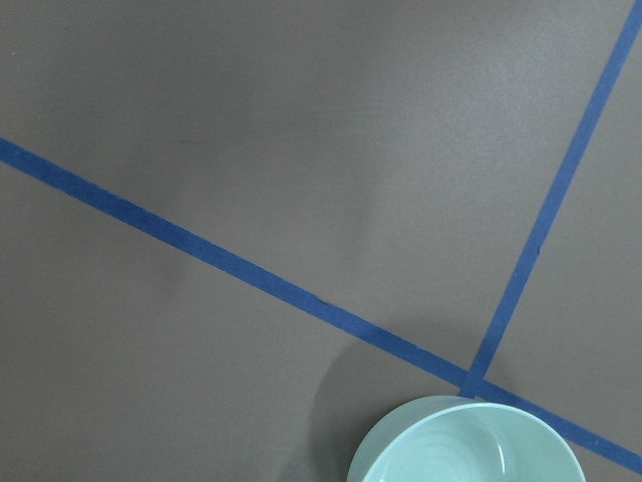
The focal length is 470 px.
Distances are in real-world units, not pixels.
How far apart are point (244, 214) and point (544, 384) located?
0.192 m

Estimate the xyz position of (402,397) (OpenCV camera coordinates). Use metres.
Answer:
(0.044, 0.083, 0.250)

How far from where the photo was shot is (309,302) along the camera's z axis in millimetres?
241

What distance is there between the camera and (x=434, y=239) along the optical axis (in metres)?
0.251

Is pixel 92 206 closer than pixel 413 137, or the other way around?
pixel 92 206

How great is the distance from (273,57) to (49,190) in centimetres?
12.6

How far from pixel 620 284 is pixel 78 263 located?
11.61 inches

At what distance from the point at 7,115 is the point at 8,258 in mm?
66

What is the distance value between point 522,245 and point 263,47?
6.88 inches

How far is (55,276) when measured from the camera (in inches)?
8.68

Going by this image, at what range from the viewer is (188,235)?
23.0 cm

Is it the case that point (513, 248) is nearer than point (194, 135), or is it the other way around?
point (194, 135)

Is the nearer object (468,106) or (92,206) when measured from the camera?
(92,206)

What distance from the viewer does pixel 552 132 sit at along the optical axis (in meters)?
0.262

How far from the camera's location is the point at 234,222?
0.234 meters

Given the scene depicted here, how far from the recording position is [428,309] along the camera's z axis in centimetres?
25.2

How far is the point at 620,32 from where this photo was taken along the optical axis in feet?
0.879

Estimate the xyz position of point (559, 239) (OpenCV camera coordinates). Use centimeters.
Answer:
(13.5, -0.2, 26.4)

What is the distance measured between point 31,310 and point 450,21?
0.258 m

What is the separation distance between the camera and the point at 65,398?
0.222 metres

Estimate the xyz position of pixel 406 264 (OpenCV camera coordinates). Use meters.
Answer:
(0.046, 0.012, 0.249)
